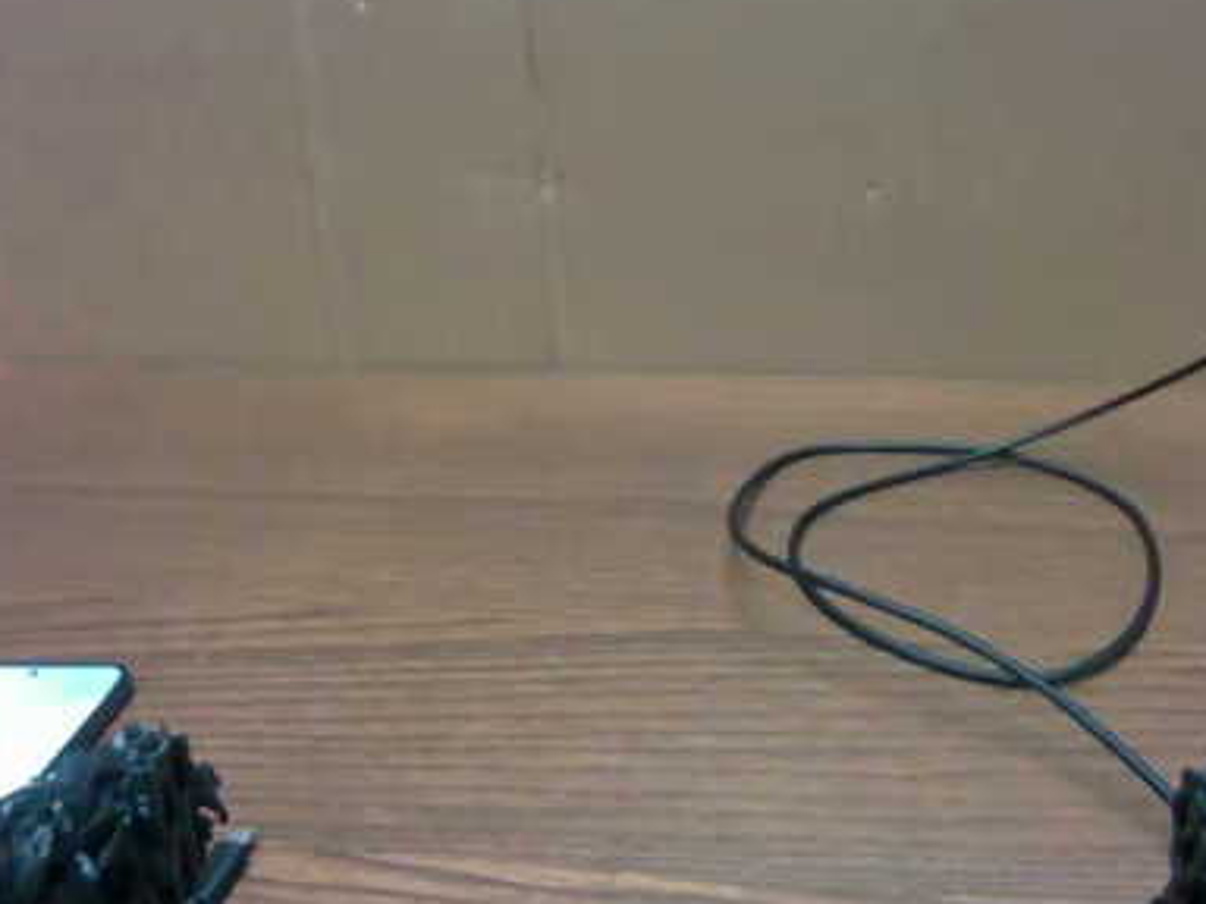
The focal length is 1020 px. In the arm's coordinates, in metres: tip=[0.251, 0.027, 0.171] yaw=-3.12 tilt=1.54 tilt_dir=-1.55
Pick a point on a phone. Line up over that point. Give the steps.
Phone: at (1, 717)
Going straight down, the gripper lands: below the image
Error right in the image ~ -0.258 m
Error up in the image ~ 0.205 m
Image right, in the arm's axes = (cos(yaw), sin(yaw)) = (cos(-3.12), sin(-3.12)) = (-1.000, -0.022)
Image up, in the arm's axes = (-sin(yaw), cos(yaw)) = (0.022, -1.000)
Move = error right * image right + error up * image up = -0.258 * (-1.000, -0.022) + 0.205 * (0.022, -1.000) = (0.263, -0.199) m
Target = tip + move = (0.251, 0.027) + (0.263, -0.199) = (0.514, -0.172) m
Length of the move = sqrt(0.263**2 + (-0.199)**2) = 0.330 m
Lined up already (within 0.02 m)? 0.330 >= 0.02, so no
